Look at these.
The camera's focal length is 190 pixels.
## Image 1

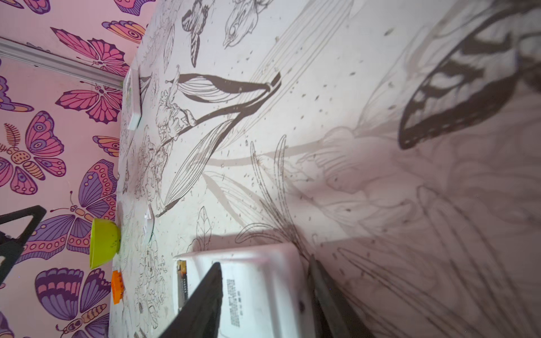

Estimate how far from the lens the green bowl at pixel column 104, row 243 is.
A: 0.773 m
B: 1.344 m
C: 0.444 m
C
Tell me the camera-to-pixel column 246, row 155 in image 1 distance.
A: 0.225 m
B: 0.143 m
B
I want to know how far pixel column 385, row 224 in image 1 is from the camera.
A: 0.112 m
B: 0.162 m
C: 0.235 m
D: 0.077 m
D
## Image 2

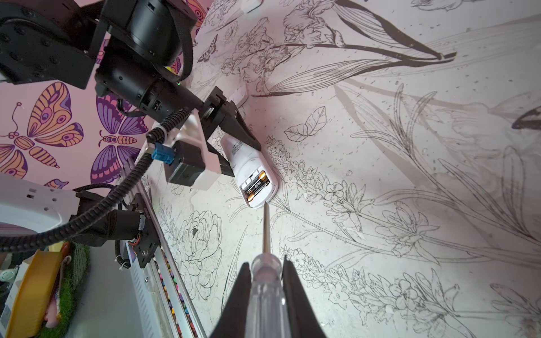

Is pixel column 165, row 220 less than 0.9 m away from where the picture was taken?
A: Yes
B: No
A
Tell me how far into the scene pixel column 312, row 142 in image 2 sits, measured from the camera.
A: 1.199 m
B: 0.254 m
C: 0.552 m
B
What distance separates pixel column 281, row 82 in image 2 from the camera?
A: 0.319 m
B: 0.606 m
A
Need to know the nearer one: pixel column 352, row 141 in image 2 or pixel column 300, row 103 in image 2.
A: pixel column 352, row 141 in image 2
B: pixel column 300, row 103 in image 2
A
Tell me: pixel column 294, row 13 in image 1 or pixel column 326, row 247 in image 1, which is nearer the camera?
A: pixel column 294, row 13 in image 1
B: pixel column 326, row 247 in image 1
B
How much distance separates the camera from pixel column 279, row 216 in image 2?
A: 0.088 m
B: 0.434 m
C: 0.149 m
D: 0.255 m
D
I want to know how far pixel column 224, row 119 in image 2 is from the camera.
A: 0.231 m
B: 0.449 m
A
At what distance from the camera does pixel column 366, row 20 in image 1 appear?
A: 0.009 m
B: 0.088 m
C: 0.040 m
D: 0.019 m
B
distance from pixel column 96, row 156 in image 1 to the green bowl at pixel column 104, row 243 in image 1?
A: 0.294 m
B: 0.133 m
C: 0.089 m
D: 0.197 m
A
